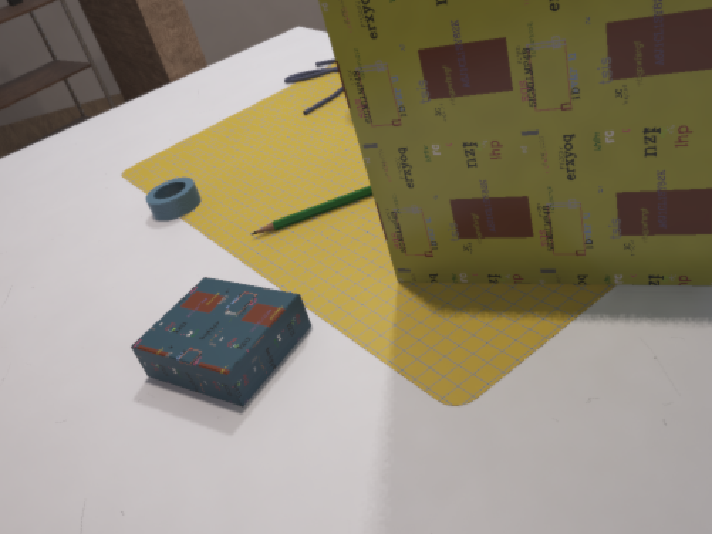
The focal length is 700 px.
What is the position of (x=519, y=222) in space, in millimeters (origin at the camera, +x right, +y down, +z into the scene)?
(96, -26, 413)

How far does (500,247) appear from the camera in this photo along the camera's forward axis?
429 millimetres

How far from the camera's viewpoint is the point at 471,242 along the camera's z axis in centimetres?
43.4

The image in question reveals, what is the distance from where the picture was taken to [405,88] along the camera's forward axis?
1.262ft

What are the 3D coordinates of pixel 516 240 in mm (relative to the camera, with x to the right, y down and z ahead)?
(97, -16, 422)

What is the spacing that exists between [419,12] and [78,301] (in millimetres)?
373

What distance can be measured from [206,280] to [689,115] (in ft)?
1.037

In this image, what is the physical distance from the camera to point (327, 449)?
1.220 ft

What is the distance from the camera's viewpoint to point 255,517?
348 mm

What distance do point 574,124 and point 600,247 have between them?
8.0cm

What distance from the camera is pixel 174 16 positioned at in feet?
5.325

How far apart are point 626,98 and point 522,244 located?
0.108m

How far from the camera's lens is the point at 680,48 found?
1.069 ft

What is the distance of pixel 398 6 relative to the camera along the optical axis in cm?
35.7

